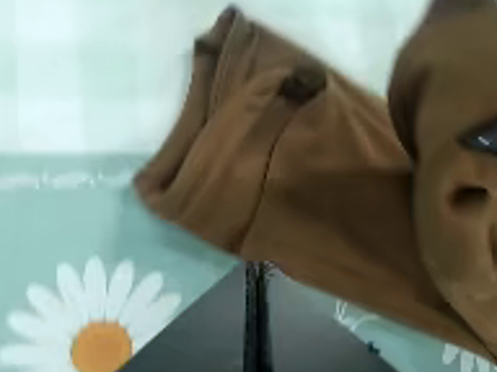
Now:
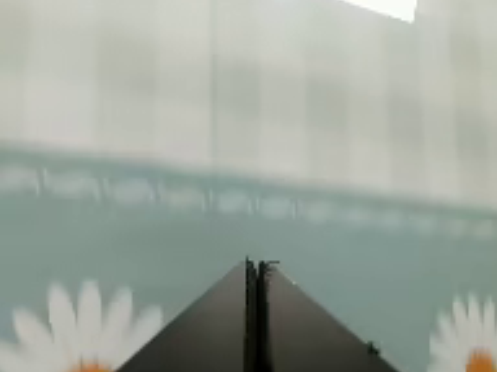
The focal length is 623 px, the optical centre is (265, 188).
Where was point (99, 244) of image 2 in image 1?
[97, 220]
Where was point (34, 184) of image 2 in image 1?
[33, 173]
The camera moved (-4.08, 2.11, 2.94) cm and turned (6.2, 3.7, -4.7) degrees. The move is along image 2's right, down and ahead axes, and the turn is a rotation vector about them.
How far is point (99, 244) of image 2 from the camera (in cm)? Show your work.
Match in image 1: (97, 220)
Lens distortion: small
Corrected for the turn = (97, 220) rotated by (-6.2, -3.7, 4.7) degrees = (46, 273)
Parallax in x = 46 - 99 = -53 px
Pixels from centre = 46 - 265 = -219 px
Depth = (focal length · move right - pixels from centre · move ahead) / parallax = (623 · (-4.08) - (-219) · 2.94) / (-53) = (-2541.84 - (-643.86)) / (-53) = -1897.98 / (-53) = 35.8 cm
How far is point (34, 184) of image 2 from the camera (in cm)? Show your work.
Match in image 1: (33, 173)
Lens distortion: small
Corrected for the turn = (33, 173) rotated by (-6.2, -3.7, 4.7) degrees = (-15, 220)
Parallax in x = -15 - 34 = -49 px
Pixels from centre = -15 - 265 = -280 px
Depth = (focal length · move right - pixels from centre · move ahead) / parallax = (623 · (-4.08) - (-280) · 2.94) / (-49) = (-2541.84 - (-823.2)) / (-49) = -1718.64 / (-49) = 35.1 cm
